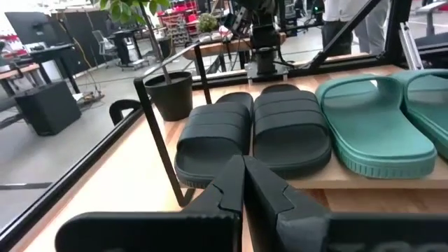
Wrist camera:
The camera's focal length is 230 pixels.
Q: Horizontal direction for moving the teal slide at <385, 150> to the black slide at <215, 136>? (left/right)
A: left
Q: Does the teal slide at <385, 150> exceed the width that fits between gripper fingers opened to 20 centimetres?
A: no
